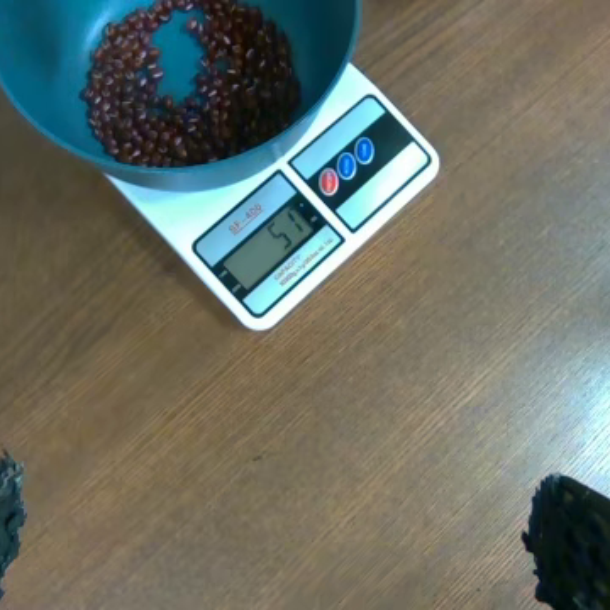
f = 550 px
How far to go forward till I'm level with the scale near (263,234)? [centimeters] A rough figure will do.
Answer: 23 centimeters.
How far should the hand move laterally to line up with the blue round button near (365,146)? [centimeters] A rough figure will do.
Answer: Right 5 centimeters.
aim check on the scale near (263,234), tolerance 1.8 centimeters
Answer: No.
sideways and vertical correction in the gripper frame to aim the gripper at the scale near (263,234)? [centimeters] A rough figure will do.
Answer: Left 1 centimeter, down 3 centimeters.
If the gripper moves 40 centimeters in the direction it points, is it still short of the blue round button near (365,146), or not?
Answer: No.
